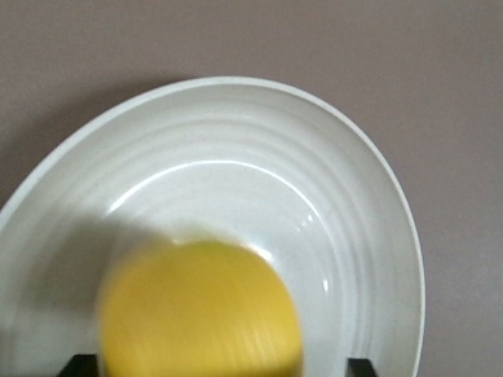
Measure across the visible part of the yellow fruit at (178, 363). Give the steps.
Physical size ≈ 5.4 cm
Edges: (106, 369), (301, 353)
Size in the image = √((301 - 106)² + (369 - 353)²) = 196 px
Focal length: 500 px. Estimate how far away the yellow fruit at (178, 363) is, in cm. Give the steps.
Distance from the camera = focal length · physical size / size in the image = 500 · 5.4 / 196 = 13.8 cm
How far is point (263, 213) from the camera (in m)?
0.20
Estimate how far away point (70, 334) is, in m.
0.16
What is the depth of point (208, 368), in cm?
13.0
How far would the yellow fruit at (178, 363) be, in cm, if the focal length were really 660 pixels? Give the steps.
Distance from the camera = focal length · physical size / size in the image = 660 · 5.4 / 196 = 18.2 cm
